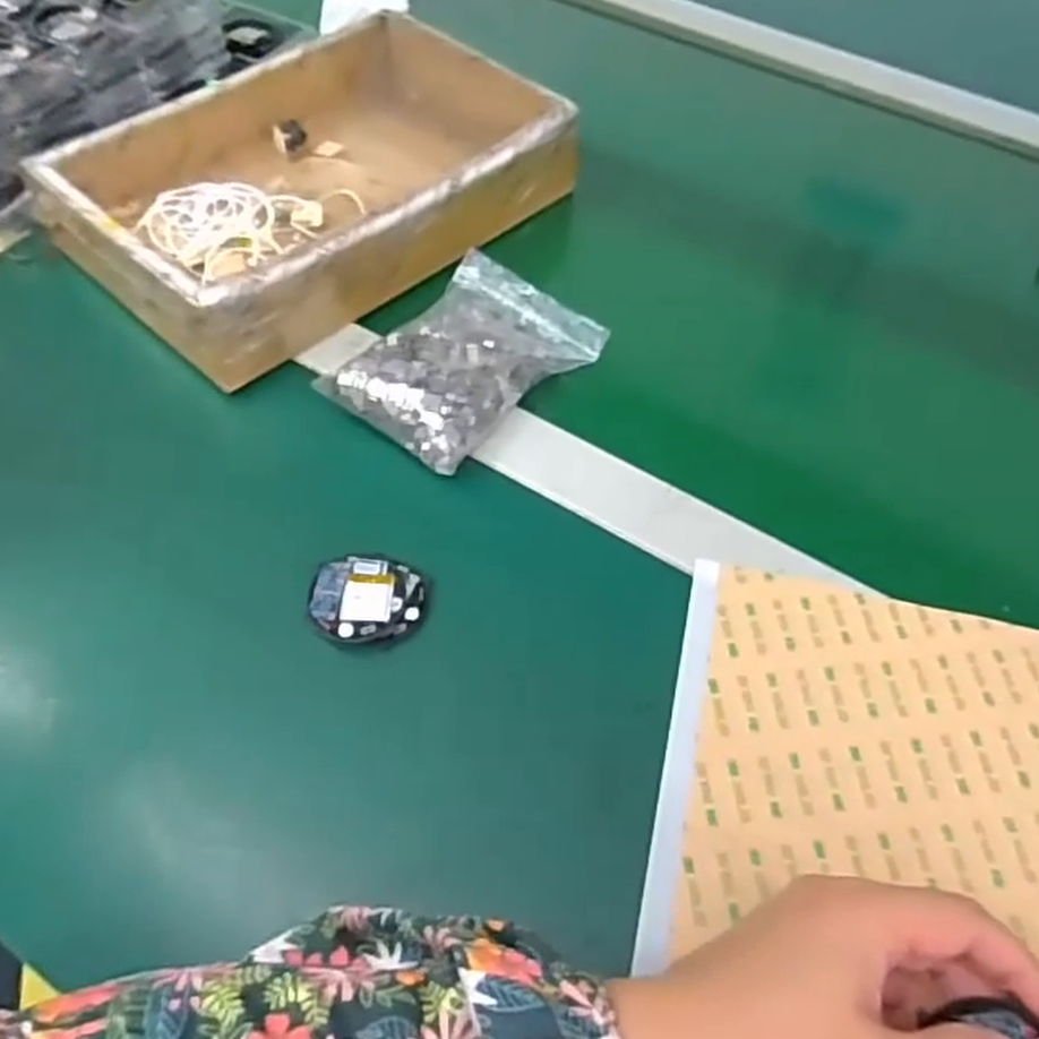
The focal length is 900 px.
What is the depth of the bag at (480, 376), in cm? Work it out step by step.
Opposite edges: (314, 388), (609, 334)
Actual size ≈ 16.0 cm
Apparent size = √((609 − 314)² + (388 − 334)²) = 300 px
Depth = focal length × actual size / apparent size = 900 × 16.0 / 300 = 48.0 cm
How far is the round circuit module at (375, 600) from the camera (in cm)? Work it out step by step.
Opposite edges: (307, 600), (428, 600)
Actual size ≈ 5.4 cm
Apparent size = 428 − 307 = 121 px
Depth = focal length × actual size / apparent size = 900 × 5.4 / 121 = 40.2 cm
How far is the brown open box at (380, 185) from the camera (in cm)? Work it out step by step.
Opposite edges: (97, 283), (559, 94)
Actual size ≈ 30.5 cm
Apparent size = √((559 − 97)² + (283 − 94)²) = 499 px
Depth = focal length × actual size / apparent size = 900 × 30.5 / 499 = 55.0 cm
